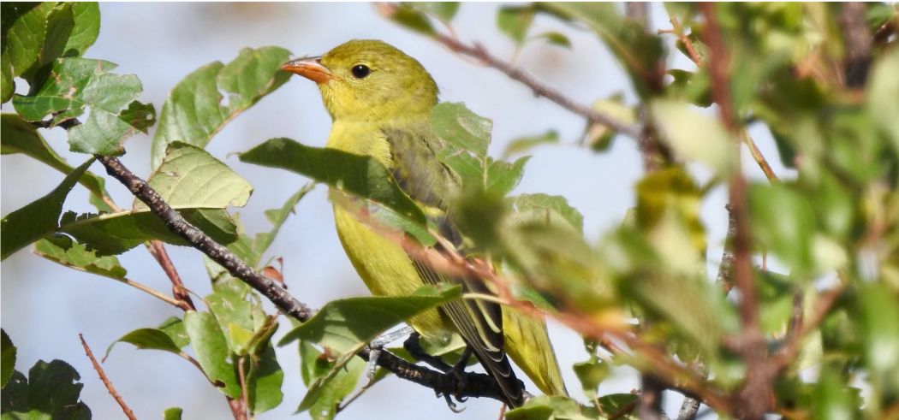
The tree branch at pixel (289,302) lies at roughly 57 cm from the camera.
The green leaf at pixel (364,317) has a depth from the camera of 44 cm.
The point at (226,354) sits 59 cm from the camera.
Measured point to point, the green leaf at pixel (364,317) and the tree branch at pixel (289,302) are 14 cm apart.
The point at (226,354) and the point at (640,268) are 30 cm apart.
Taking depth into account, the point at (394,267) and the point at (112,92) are 34 cm apart.
